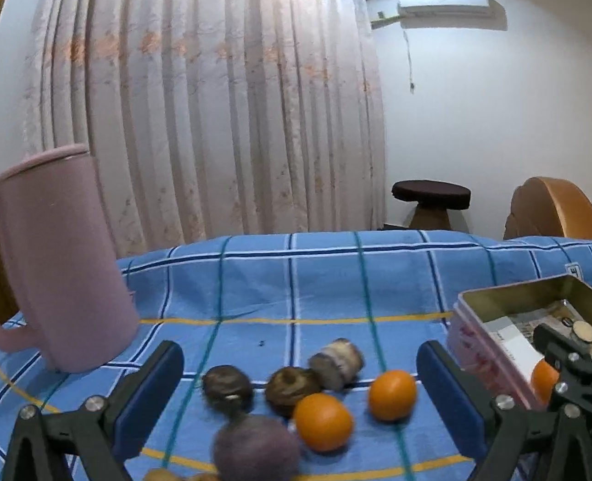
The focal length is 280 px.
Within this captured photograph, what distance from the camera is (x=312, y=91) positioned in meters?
1.478

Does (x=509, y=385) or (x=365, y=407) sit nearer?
(x=509, y=385)

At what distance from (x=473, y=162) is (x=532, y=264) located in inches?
87.42

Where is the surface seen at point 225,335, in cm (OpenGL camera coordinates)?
(-7.0, -9.2, -25.8)

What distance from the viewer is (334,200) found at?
5.992 feet

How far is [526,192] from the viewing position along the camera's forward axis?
1.265 meters

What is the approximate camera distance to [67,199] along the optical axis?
0.186 metres

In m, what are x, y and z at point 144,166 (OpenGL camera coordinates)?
(-0.514, 0.260, -0.836)

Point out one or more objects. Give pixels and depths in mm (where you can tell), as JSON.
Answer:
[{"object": "purple round fruit", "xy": [257, 454], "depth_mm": 106}, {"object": "tall pink jug", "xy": [46, 261]}]

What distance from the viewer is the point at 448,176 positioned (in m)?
2.142

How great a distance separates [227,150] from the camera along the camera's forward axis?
108.9cm

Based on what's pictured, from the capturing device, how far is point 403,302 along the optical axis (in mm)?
269

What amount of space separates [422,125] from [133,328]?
251.1 cm

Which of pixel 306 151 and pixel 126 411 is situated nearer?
pixel 126 411

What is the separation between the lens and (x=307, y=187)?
60.60 inches

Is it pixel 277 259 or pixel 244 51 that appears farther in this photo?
pixel 244 51

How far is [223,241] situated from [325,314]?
156 millimetres

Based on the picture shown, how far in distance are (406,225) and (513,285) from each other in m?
2.403
